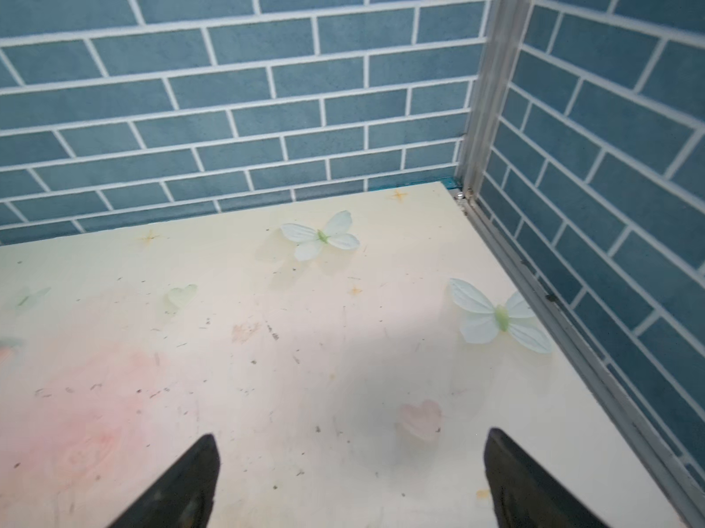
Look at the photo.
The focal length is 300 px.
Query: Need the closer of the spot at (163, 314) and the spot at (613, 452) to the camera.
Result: The spot at (613, 452)
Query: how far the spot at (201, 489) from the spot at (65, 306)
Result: 16.2 inches
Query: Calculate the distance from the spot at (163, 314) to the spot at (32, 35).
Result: 12.2 inches
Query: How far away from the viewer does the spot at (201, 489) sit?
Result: 2.9 inches
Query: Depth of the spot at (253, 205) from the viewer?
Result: 19.8 inches
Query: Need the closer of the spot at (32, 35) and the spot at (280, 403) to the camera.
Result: The spot at (280, 403)
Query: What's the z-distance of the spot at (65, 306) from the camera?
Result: 13.7 inches
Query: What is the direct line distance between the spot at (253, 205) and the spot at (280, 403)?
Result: 13.2 inches
